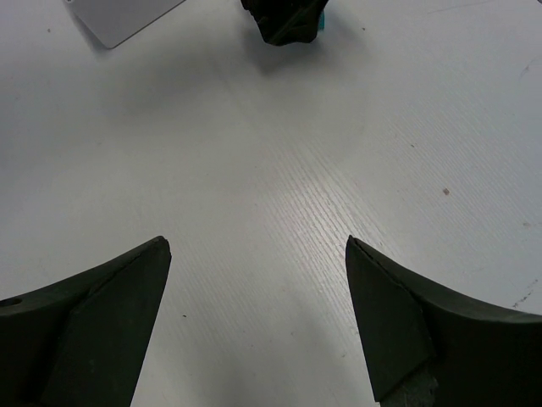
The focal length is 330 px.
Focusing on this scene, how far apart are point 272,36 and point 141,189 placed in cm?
20.6

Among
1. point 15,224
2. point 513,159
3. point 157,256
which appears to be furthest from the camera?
point 15,224

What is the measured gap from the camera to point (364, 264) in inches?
4.77

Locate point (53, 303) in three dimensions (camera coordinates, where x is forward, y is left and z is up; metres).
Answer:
(0.074, 0.049, -0.021)

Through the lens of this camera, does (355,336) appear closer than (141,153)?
Yes

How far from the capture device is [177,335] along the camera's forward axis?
1.026ft

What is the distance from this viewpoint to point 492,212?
30.6 cm

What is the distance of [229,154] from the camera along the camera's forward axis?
35.6 cm

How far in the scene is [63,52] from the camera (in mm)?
428

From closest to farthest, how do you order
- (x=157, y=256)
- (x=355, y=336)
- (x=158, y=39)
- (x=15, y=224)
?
(x=157, y=256) → (x=355, y=336) → (x=15, y=224) → (x=158, y=39)

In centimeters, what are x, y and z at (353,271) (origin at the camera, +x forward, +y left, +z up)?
(13.7, -3.4, -2.6)

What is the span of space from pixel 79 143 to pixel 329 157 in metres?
0.289

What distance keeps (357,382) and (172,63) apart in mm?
397

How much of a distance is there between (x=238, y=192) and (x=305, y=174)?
7.1 cm

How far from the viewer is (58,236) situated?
0.357 metres

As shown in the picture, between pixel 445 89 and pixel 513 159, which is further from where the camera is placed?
pixel 445 89

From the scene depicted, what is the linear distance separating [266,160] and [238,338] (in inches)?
6.99

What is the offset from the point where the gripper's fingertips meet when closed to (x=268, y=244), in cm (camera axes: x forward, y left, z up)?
(17.6, -0.4, -1.9)

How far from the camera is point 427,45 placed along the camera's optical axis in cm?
36.1

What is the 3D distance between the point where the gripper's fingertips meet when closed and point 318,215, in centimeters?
18.5

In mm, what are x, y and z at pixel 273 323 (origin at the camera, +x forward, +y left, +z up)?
(304, -2, -105)

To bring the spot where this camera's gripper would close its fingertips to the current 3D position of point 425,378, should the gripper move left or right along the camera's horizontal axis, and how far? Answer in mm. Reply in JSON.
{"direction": "right", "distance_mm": 41}

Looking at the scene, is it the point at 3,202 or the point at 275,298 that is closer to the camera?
the point at 275,298

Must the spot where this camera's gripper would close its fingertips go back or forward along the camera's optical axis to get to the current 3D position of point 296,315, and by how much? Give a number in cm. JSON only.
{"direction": "forward", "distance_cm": 15.5}

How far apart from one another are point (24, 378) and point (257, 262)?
0.855 feet

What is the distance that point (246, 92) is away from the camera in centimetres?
37.5

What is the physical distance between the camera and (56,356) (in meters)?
0.071
